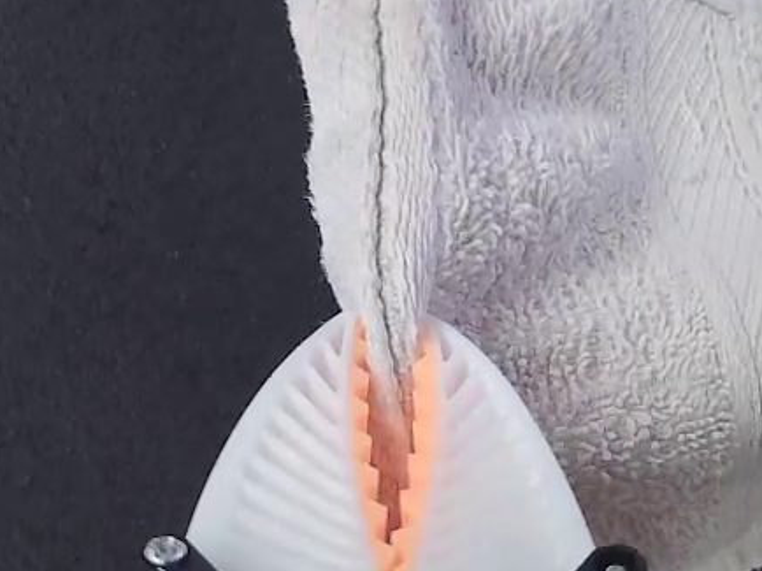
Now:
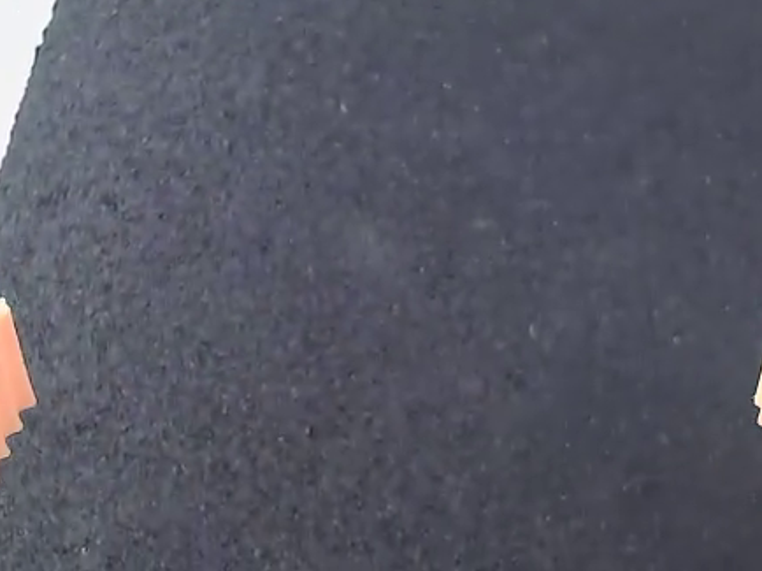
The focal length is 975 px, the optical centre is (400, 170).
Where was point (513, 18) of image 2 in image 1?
out of view
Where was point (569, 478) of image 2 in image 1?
[84, 353]
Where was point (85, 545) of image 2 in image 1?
out of view
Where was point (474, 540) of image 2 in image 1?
[1, 444]
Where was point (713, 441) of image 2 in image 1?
[252, 276]
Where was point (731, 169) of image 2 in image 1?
out of view
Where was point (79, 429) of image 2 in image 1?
out of view
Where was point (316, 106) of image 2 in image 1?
out of view
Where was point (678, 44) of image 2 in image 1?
out of view
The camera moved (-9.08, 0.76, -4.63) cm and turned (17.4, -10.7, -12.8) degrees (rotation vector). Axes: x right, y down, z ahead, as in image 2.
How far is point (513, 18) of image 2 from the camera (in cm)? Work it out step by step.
Same point in image 1: out of view, so can't triangulate
Estimated depth ≈ 33.6 cm
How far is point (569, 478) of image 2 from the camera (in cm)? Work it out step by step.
Same point in image 1: (84, 353)
Lens distortion: too large to triangulate
Estimated depth ≈ 23.8 cm
